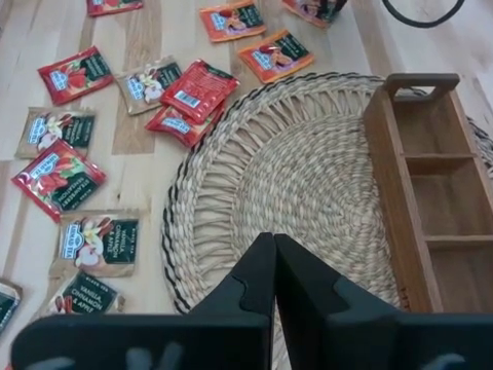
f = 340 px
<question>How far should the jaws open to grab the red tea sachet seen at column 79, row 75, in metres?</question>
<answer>0.074 metres</answer>
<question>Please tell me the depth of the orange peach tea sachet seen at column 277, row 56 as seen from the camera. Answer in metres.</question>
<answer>0.419 metres</answer>
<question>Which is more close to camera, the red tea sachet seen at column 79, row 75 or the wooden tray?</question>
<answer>the wooden tray</answer>
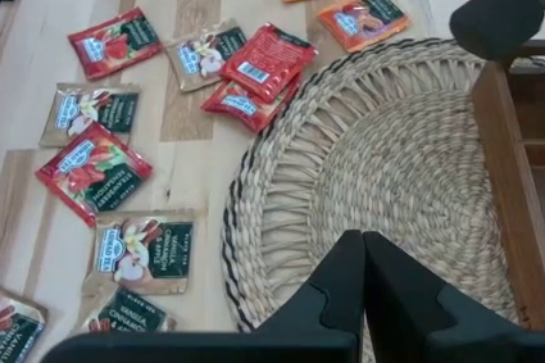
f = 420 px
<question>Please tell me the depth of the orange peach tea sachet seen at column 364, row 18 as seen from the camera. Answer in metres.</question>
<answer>0.424 metres</answer>
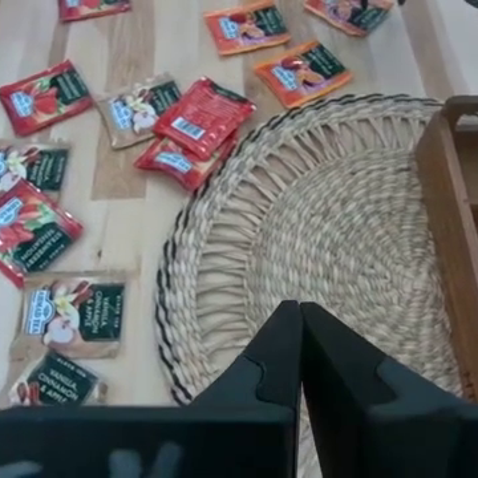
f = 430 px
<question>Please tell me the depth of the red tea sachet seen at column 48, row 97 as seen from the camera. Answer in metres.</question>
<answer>0.399 metres</answer>
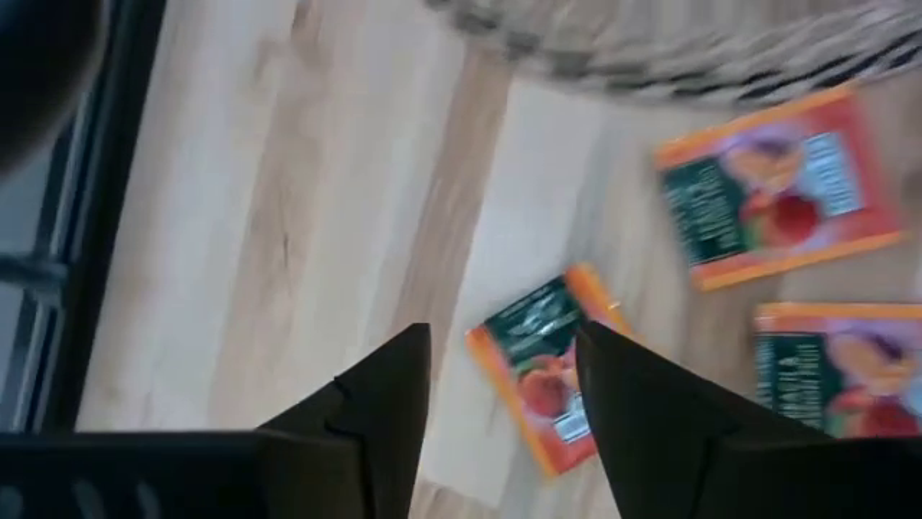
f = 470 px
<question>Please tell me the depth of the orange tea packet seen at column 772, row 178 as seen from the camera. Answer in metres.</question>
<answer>0.187 metres</answer>
